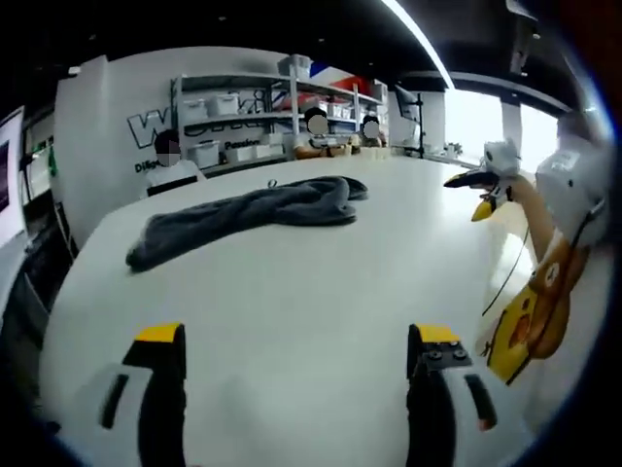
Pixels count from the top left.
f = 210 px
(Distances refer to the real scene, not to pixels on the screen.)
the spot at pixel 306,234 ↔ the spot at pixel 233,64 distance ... 312.4 cm
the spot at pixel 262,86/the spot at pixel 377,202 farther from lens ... the spot at pixel 262,86
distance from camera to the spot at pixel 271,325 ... 18.2 cm
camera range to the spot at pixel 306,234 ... 35.1 cm
